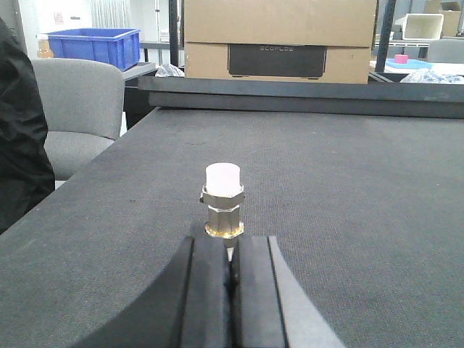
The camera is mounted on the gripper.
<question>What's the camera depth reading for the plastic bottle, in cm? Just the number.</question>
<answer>163.2</answer>
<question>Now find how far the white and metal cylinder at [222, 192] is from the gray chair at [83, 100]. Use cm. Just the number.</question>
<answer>98.2</answer>
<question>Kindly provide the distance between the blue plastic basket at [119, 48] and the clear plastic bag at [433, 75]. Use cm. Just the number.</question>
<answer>115.2</answer>
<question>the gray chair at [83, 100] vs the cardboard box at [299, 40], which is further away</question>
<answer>gray chair</answer>
